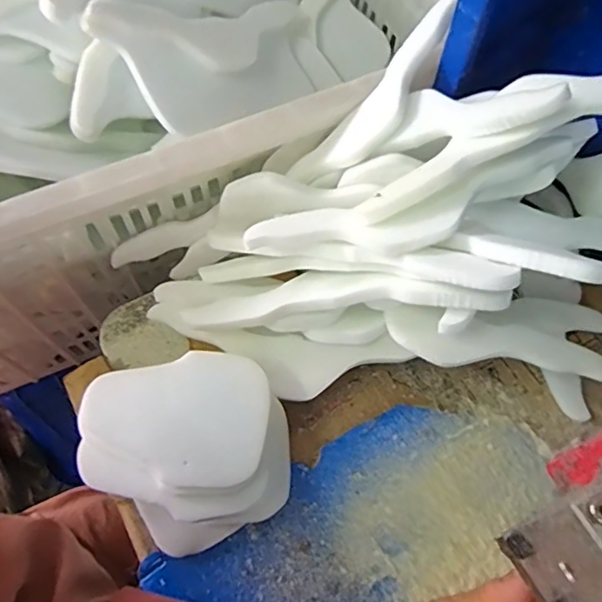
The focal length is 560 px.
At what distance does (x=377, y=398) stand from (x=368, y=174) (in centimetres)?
19.4

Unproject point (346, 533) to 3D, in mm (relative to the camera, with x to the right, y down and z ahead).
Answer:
(36, 184, 443)

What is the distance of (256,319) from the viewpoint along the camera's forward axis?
471 millimetres

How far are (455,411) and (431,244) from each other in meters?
0.160

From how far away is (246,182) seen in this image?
497 millimetres

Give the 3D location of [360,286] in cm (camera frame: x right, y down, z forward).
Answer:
(4.7, -1.1, 45.6)

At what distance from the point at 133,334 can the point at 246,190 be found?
6.95 inches

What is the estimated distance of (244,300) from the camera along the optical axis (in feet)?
1.588

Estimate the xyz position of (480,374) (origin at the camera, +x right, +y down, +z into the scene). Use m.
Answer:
(0.159, 0.066, 0.511)

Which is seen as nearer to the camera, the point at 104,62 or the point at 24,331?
the point at 104,62

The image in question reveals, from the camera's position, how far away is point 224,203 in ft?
1.678

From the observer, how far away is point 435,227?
16.59 inches

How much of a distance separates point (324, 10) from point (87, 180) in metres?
0.376

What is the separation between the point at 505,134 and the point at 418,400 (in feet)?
0.743

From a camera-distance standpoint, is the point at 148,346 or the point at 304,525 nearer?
the point at 304,525

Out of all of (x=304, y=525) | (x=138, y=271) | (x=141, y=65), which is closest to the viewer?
(x=304, y=525)

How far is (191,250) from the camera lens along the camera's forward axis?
0.570m

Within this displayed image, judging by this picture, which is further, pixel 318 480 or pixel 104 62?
pixel 104 62

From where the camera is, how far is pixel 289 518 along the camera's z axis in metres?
0.448

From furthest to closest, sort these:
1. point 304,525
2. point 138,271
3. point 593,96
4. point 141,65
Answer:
point 138,271 → point 141,65 → point 304,525 → point 593,96

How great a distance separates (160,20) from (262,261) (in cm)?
24.0

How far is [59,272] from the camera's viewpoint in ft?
1.932

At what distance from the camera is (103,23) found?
488 mm
